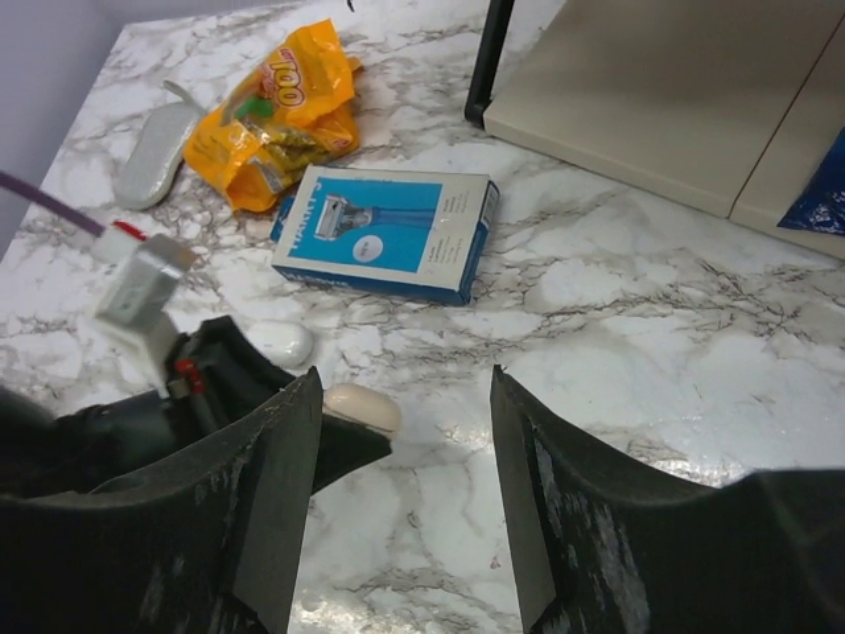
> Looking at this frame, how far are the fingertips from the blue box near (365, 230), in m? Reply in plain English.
Measured from the fingertips, the blue box is 0.346 m away.
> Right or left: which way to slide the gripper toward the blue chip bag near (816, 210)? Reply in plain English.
Relative to the gripper, the blue chip bag near (816, 210) is on the right.
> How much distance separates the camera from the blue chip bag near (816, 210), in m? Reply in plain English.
The estimated depth of the blue chip bag near (816, 210) from the camera is 0.355 m.
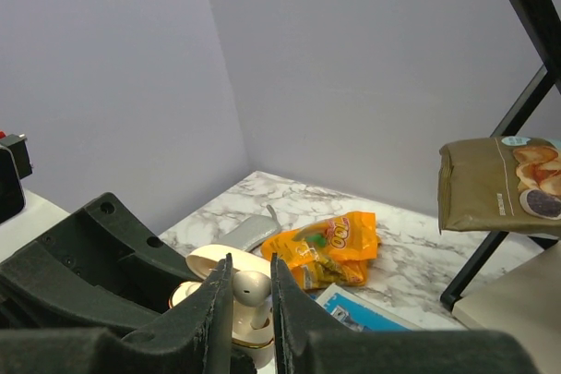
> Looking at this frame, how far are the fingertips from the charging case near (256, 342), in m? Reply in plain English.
Measured from the fingertips, the charging case is 0.035 m away.
